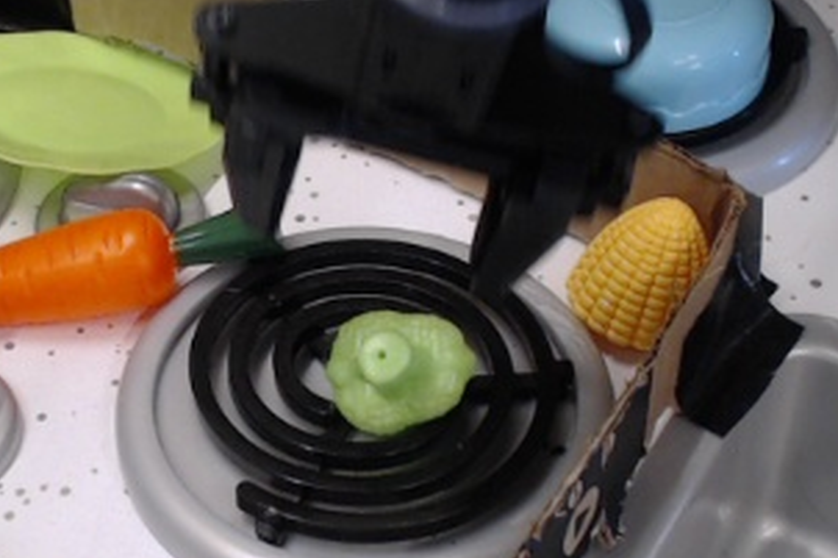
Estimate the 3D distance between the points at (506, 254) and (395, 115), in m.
0.05
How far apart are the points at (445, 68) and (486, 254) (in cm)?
6.5
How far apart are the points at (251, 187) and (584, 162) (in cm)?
7.7
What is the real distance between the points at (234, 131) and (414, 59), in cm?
5.1
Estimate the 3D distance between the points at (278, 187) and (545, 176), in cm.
6.2
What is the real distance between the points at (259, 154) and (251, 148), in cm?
0.2
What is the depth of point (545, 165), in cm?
37.0
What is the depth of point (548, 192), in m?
0.37
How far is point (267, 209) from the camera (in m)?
0.40
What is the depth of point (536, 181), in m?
0.37
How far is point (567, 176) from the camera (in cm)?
36.9
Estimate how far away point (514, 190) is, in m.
0.37
